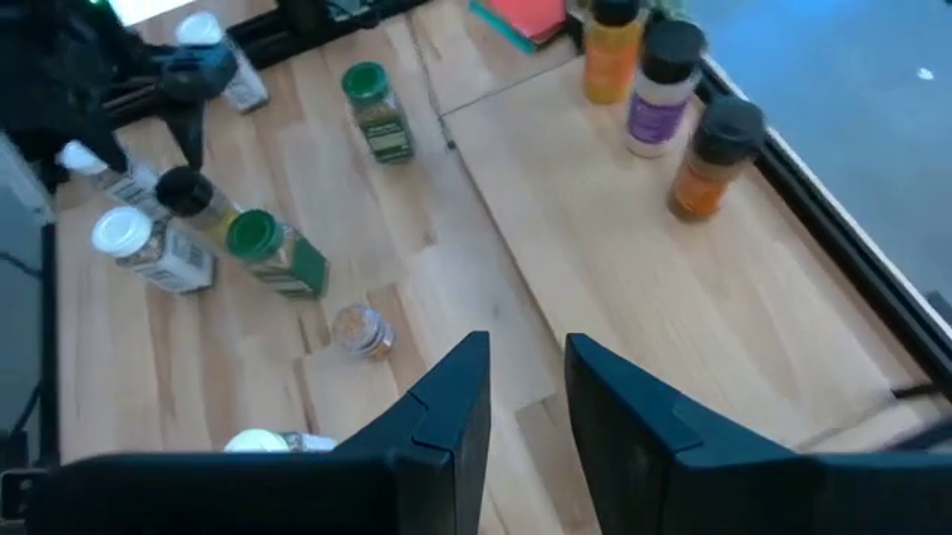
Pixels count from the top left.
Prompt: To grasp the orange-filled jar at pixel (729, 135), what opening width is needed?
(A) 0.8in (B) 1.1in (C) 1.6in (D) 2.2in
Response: (C) 1.6in

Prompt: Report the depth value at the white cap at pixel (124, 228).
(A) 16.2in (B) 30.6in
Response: (A) 16.2in

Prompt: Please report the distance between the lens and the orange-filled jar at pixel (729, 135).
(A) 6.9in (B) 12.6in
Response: (B) 12.6in

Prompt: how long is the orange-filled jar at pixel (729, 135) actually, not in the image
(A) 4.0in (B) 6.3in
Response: (A) 4.0in

